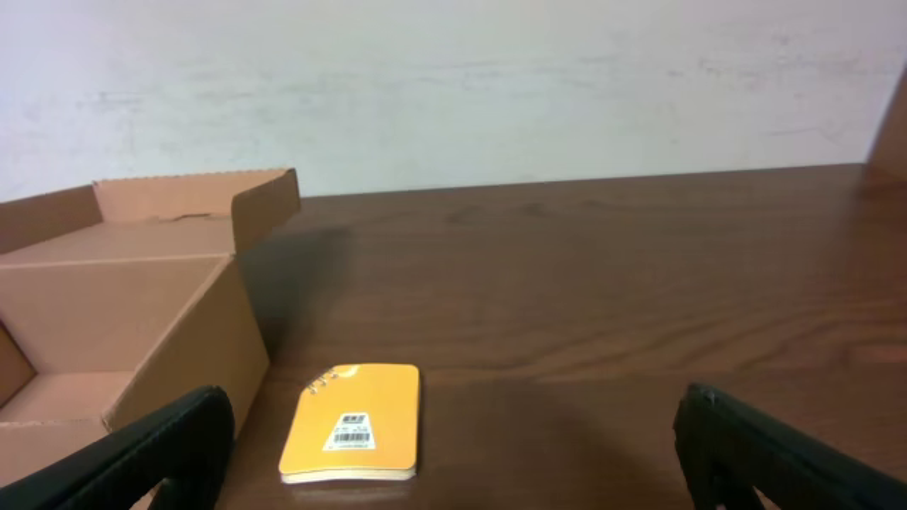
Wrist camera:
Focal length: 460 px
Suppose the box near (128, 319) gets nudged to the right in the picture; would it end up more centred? yes
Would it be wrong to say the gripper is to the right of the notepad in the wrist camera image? no
